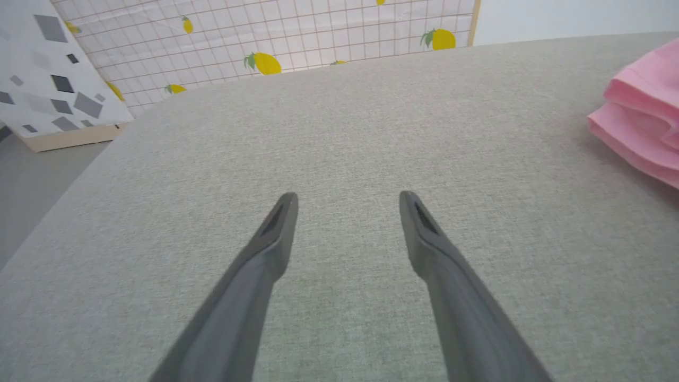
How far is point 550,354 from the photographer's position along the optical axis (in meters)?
0.121

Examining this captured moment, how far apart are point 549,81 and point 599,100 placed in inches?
2.00

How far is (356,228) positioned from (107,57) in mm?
1113

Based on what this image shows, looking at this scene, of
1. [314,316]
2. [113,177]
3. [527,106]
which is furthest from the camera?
[113,177]

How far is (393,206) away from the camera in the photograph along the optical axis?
0.600ft

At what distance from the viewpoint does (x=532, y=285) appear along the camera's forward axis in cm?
14.0

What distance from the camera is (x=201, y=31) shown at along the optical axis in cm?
79.4

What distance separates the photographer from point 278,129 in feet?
0.879

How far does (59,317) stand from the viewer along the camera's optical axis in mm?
166

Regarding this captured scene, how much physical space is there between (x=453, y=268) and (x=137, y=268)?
0.691ft

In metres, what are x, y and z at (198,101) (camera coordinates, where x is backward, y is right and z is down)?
(-0.365, -0.199, -0.115)

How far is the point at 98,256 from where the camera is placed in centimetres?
19.5

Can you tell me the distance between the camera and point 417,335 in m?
0.133

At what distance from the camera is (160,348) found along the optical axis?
14.5 centimetres

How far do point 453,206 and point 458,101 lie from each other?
137 millimetres

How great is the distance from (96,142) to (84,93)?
25.0cm

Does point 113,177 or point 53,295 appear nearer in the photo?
point 53,295

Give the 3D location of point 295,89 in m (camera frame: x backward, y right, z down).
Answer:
(-0.336, -0.056, -0.120)

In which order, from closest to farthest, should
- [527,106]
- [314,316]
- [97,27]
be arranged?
[314,316] → [527,106] → [97,27]

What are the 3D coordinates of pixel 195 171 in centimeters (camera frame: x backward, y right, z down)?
(-24.3, -13.5, -1.0)

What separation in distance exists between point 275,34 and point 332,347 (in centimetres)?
90.0

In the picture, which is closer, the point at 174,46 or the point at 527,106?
the point at 527,106

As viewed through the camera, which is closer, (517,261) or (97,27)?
(517,261)
